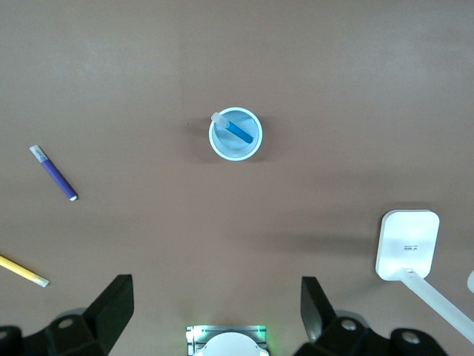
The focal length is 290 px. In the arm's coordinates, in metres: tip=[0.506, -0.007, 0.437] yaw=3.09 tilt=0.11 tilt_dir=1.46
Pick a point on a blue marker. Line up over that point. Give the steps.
Blue marker: at (235, 130)
Spot straight below the gripper: (232, 159)
Error right in the picture ≈ 0.008 m
Error up in the picture ≈ 0.064 m
Picture right, in the arm's axes = (cos(yaw), sin(yaw)) = (cos(3.09), sin(3.09)) = (-0.999, 0.052)
Picture up, in the arm's axes = (-sin(yaw), cos(yaw)) = (-0.052, -0.999)
Move = error right × picture right + error up × picture up = 0.008 × (-0.999, 0.052) + 0.064 × (-0.052, -0.999) = (-0.011, -0.064) m
Goal = tip + move = (0.506, -0.007) + (-0.011, -0.064) = (0.495, -0.071) m
Distance to move = √((-0.011)² + (-0.064)²) = 0.065 m
Lined up already (within 0.02 m)? 0.065 ≥ 0.02, so no
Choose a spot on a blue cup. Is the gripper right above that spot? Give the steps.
Blue cup: at (223, 148)
Spot straight below the gripper: (232, 159)
Error right in the picture ≈ -0.016 m
Error up in the picture ≈ 0.028 m
Picture right, in the arm's axes = (cos(yaw), sin(yaw)) = (cos(3.09), sin(3.09)) = (-0.999, 0.052)
Picture up, in the arm's axes = (-sin(yaw), cos(yaw)) = (-0.052, -0.999)
Move = error right × picture right + error up × picture up = -0.016 × (-0.999, 0.052) + 0.028 × (-0.052, -0.999) = (0.015, -0.029) m
Goal = tip + move = (0.506, -0.007) + (0.015, -0.029) = (0.521, -0.036) m
Distance to move = √(0.015² + (-0.029)²) = 0.033 m
Lined up (within 0.02 m)? 0.033 ≥ 0.02, so no
